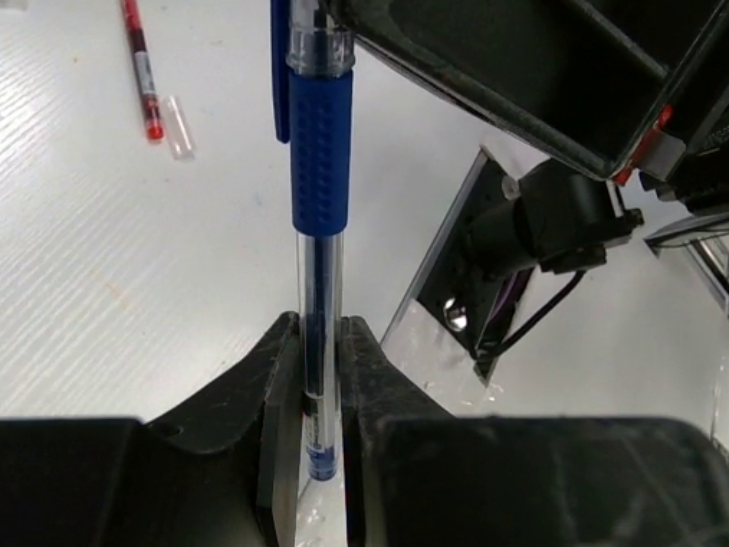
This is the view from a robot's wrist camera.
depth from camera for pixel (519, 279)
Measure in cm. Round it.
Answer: That's 57 centimeters.
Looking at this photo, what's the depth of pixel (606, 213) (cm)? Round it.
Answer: Around 41 centimeters.
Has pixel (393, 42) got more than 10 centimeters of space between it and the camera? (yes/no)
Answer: No
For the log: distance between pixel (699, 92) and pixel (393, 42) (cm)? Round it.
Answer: roughly 9 centimeters
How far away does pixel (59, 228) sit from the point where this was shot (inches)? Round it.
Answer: Its depth is about 12 inches.
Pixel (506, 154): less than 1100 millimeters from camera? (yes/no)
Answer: Yes
